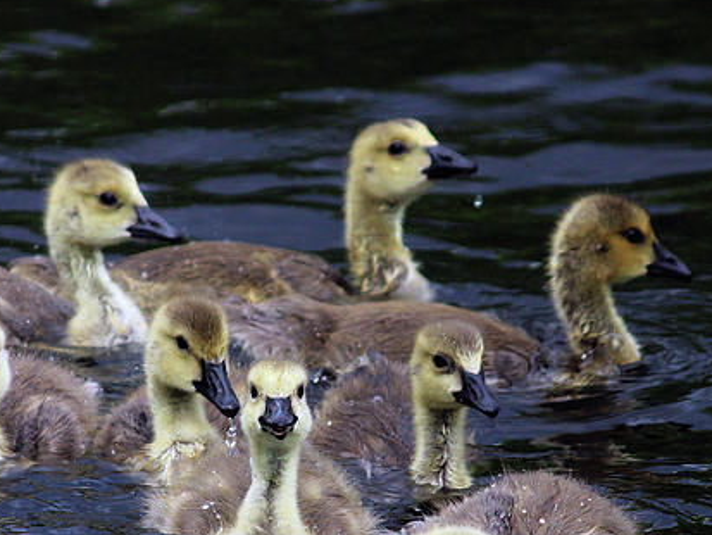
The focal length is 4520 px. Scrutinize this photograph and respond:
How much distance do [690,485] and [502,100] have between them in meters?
11.0

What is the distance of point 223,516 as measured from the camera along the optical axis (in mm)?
16196

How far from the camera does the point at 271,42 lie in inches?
1143

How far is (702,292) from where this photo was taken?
75.0 feet

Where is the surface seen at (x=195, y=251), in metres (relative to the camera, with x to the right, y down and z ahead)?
(-0.79, -0.08, 22.34)

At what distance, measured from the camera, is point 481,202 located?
84.2 feet

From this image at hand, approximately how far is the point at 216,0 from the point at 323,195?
14.2 ft

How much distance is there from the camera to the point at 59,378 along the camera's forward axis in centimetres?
1927

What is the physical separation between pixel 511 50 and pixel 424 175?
19.5 ft

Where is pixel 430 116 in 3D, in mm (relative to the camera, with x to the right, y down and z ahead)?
(446, -908, 27309)

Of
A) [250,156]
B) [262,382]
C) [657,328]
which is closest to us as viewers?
[262,382]

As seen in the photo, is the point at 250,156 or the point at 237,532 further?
the point at 250,156

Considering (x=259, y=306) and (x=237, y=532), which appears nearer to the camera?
(x=237, y=532)

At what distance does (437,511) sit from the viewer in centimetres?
1716

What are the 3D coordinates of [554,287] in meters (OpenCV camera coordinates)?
(0.95, 0.10, 21.71)

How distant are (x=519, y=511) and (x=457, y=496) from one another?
2.16m

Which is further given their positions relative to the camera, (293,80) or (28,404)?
(293,80)

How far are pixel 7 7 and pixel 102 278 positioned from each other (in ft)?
24.0

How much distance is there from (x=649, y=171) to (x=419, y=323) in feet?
20.2

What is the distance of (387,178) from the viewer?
23442 millimetres

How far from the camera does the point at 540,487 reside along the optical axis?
51.7 ft

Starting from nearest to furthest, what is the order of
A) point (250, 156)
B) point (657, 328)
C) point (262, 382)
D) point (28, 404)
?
point (262, 382) < point (28, 404) < point (657, 328) < point (250, 156)

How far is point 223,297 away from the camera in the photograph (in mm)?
21478
